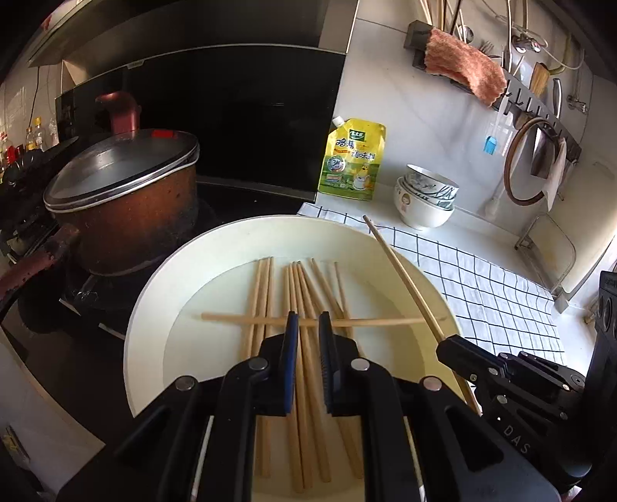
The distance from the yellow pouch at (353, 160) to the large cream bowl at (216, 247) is 358 millimetres.
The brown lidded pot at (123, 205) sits 143 millimetres from the camera.
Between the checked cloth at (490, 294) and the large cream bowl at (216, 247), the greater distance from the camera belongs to the checked cloth.
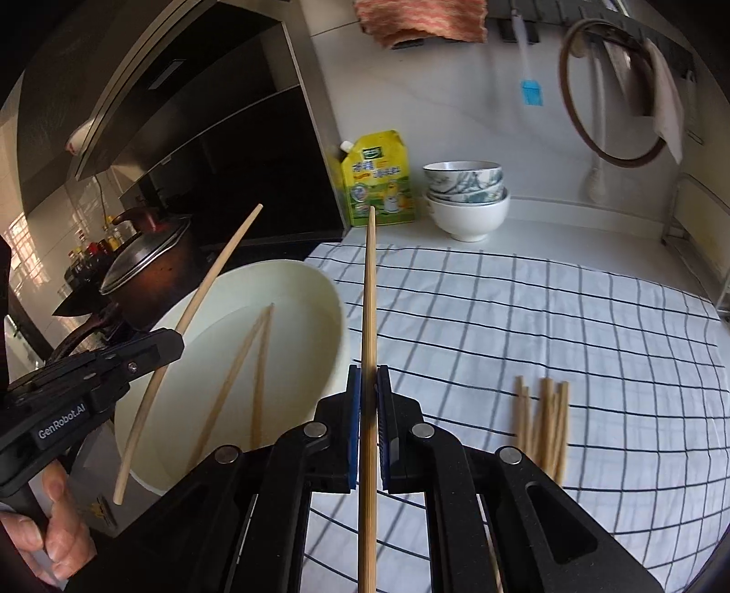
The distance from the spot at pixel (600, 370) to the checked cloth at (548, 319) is 87 millimetres.
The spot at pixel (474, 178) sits 317 millimetres from the camera.
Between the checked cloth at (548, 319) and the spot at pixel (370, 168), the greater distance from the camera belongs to the spot at pixel (370, 168).
